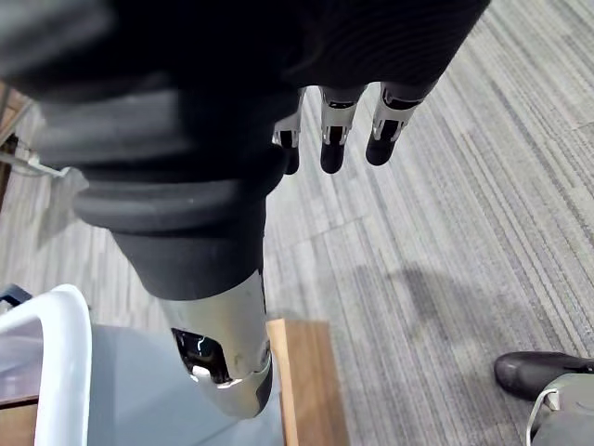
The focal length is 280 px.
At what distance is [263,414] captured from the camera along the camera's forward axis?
38.9 cm

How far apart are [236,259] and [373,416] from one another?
1.959 ft

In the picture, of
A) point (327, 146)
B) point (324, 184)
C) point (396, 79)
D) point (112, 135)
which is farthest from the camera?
point (324, 184)

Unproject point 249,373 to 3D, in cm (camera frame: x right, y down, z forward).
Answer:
(-1.1, 4.0, 8.0)

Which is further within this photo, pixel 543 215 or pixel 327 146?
pixel 543 215

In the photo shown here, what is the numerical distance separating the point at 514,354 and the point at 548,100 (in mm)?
464

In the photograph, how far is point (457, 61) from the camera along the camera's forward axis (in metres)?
0.619

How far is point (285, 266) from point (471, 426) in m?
0.460

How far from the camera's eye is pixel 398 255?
0.576m

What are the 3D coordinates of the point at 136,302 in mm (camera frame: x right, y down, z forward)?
(-520, 237, 958)

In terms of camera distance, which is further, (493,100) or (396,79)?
(493,100)

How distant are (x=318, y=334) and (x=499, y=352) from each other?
307 millimetres

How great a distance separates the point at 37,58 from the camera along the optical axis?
1.50 inches

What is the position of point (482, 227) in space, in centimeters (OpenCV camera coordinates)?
(35.7, -1.1, 51.8)

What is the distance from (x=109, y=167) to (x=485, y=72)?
30.18 inches

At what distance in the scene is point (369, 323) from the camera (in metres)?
0.569

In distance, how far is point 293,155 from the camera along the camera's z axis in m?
0.162

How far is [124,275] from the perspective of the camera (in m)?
1.027

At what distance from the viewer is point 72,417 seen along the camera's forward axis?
0.182 meters

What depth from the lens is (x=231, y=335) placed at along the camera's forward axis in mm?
70

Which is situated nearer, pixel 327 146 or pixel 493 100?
pixel 327 146

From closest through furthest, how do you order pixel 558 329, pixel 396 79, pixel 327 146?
pixel 396 79, pixel 327 146, pixel 558 329

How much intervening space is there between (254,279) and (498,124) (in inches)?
26.54
